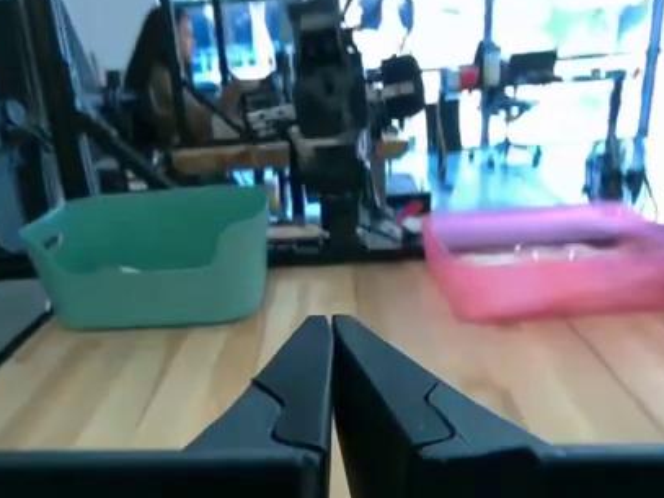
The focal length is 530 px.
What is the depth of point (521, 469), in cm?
3.9
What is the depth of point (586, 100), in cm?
389.9
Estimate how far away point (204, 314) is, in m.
0.58
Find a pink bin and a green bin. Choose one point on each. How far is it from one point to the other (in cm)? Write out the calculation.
Pink bin: at (573, 258), depth ≈ 52.0 cm
Green bin: at (105, 240), depth ≈ 73.0 cm
Gap in the image plane ≈ 53.3 cm
Depth gap = 73.0 − 52.0 = 21.0 cm
Total distance = √(gap in the image plane² + depth gap²) = √(53.3² + 21.0²) = 57.3 cm
